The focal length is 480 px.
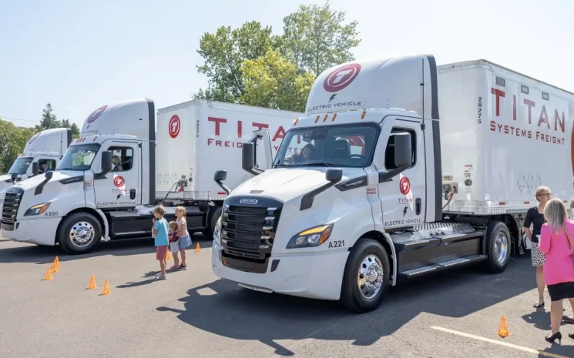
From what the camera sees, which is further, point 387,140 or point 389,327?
point 387,140

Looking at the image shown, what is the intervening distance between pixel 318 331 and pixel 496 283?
13.8 ft

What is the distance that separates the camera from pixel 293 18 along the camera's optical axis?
4322 centimetres

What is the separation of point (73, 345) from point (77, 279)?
3.73 m

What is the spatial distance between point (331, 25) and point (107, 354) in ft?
130

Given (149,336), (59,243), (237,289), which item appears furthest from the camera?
(59,243)

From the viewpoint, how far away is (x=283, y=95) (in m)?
34.8

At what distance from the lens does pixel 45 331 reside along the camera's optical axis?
5.75 m

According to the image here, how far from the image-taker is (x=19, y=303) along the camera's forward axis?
703cm

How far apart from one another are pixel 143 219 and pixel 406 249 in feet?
25.5

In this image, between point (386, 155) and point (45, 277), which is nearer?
point (386, 155)

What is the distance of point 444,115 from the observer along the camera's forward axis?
888 centimetres

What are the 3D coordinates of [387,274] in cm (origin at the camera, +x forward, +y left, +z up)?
(674, -140, -133)

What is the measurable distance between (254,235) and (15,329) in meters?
3.07

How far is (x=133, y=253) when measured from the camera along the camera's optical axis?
38.2ft

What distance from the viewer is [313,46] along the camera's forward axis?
41.0 metres

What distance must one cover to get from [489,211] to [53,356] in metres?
7.19

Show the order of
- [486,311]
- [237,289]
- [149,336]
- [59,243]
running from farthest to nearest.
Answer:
[59,243]
[237,289]
[486,311]
[149,336]

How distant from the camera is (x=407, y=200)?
24.1 feet

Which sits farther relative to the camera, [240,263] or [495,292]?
[495,292]

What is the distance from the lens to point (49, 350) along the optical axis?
5.09 metres

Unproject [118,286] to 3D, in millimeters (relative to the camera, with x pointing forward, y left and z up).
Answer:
(8116, 2823, -1791)

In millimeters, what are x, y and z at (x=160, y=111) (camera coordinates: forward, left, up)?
(14635, 3828, 2055)
